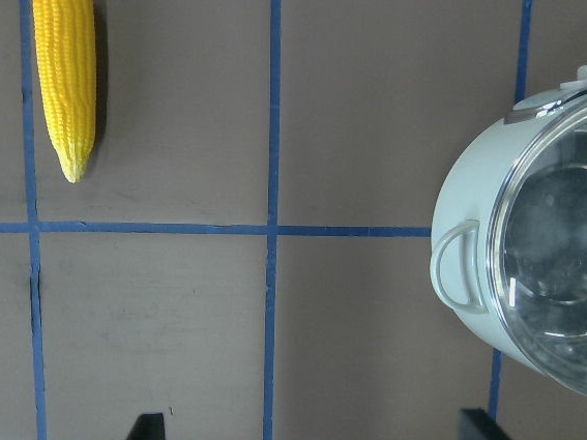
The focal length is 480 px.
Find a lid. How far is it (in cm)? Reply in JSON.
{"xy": [544, 220], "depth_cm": 44.8}
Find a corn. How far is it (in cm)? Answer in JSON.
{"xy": [63, 21], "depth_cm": 41.9}
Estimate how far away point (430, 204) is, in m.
0.482
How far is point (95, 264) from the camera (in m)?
0.486
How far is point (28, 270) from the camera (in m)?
0.486
